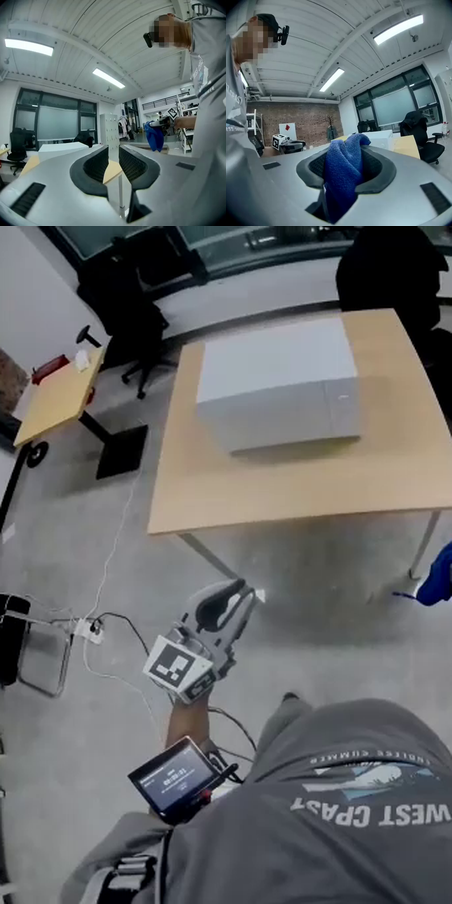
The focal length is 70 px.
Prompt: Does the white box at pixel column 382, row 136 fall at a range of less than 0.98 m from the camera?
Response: yep

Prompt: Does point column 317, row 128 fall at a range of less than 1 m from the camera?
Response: nope

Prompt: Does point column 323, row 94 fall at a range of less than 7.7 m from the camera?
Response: yep

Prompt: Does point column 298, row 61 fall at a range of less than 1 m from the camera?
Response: nope

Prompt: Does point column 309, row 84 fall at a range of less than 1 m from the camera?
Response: nope

